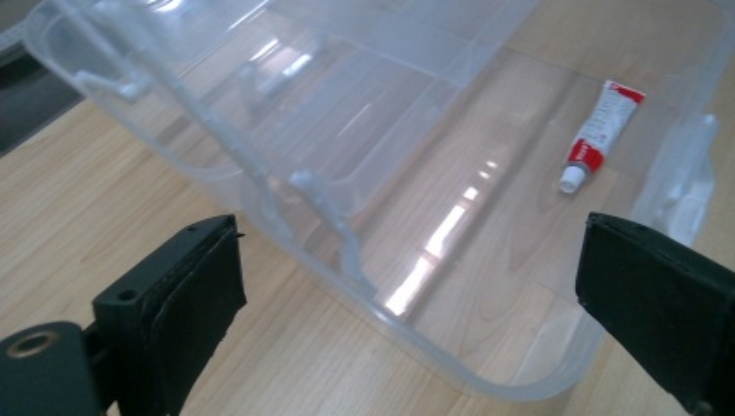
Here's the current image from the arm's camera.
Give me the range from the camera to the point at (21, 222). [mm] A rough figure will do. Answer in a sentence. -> The photo places the point at (21, 222) at a depth of 341 mm.
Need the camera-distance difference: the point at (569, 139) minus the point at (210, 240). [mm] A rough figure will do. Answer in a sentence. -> Taking the point at (210, 240) as the reference, the point at (569, 139) is farther away by 240 mm.
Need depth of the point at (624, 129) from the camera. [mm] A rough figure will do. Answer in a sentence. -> From where the picture was taken, the point at (624, 129) is about 316 mm away.
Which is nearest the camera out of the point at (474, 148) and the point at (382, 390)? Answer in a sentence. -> Between the point at (382, 390) and the point at (474, 148), the nearer to the camera turns out to be the point at (382, 390).
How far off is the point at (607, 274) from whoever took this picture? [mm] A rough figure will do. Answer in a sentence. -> The scene depth at the point at (607, 274) is 85 mm.
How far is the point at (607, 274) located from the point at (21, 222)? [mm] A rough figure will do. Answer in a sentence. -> Measured in 3D, the distance from the point at (607, 274) to the point at (21, 222) is 451 mm.
